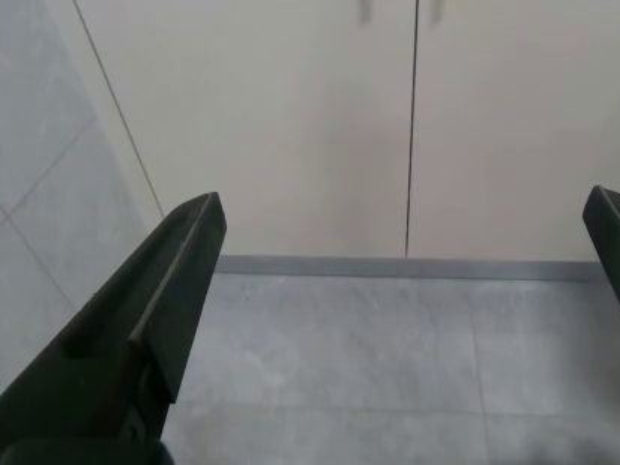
Tell me how far into the scene the point at (388, 162) sits, measured from the camera. Tell me briefly.
Answer: The depth is 72.8 centimetres.
Is it the point at (367, 411) or the cabinet doors at (424, 87) that's closer to the camera? Tell me briefly.
Answer: It looks like the cabinet doors at (424, 87) is nearer.
Estimate, in the real 3D scene, the distance from the point at (388, 162) to the cabinet doors at (424, 87). Tell me briefly.
Answer: Roughly 13.3 centimetres.
Not the pixel distance, the real one: how far is the floor at (373, 372) from the point at (428, 459)? Tell me briefly.
Answer: Just about 17.1 centimetres.
